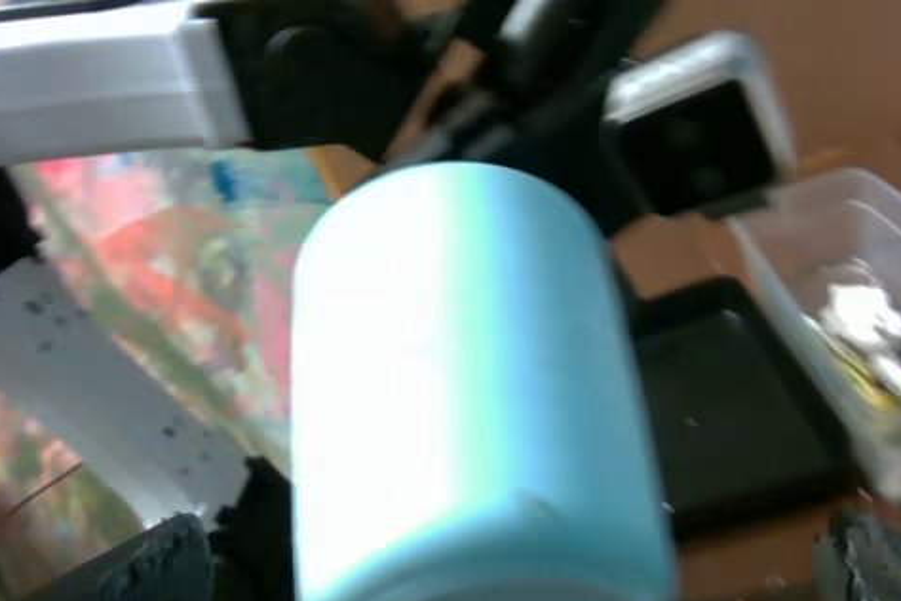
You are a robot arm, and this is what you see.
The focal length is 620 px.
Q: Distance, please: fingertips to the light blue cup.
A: 0.8 cm
